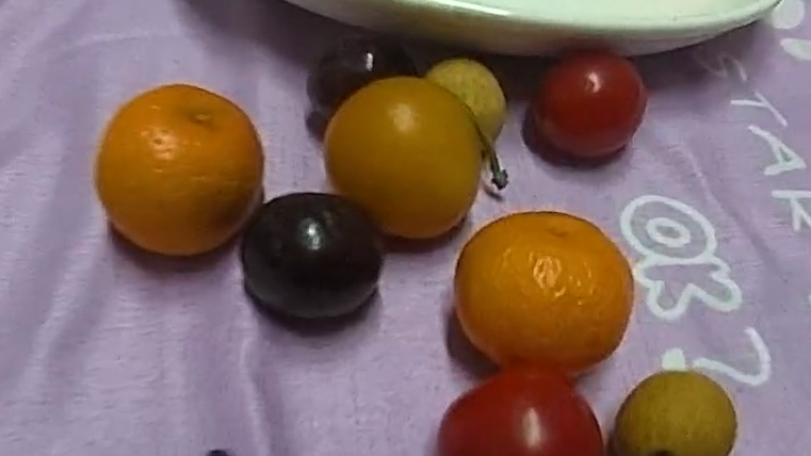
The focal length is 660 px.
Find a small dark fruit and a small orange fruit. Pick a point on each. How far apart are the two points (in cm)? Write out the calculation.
Small dark fruit: pixel (309, 247), depth ~ 12.8 cm
Small orange fruit: pixel (179, 165), depth ~ 13.0 cm
Difference in the image plane ~ 3.4 cm
Depth difference = 13.0 - 12.8 = 0.2 cm
Straight-line distance = sqrt(difference in the image plane**2 + depth difference**2) = sqrt(3.4**2 + 0.2**2) = 3.4 cm
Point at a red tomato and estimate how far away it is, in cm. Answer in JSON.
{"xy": [522, 439], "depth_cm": 10.8}
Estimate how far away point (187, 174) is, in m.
0.131
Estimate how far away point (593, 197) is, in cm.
17.3
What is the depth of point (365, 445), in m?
0.130
